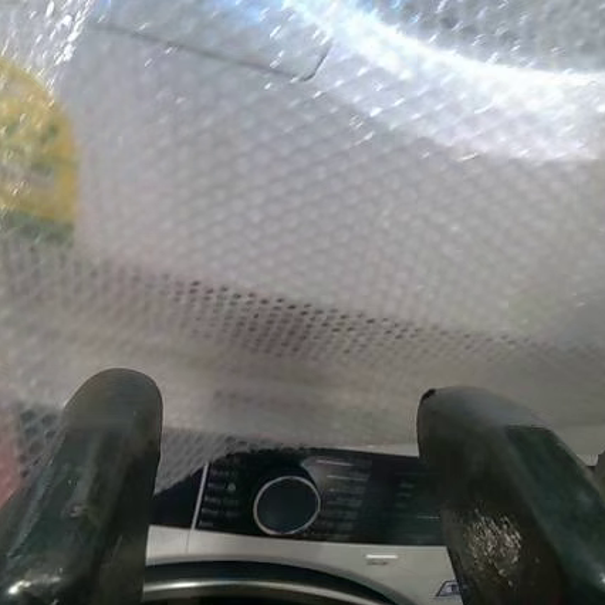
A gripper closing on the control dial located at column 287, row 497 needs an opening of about 5 centimeters.
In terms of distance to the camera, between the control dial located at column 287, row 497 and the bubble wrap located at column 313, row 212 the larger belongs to the control dial.
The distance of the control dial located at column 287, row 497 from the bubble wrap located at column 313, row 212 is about 23 centimeters.
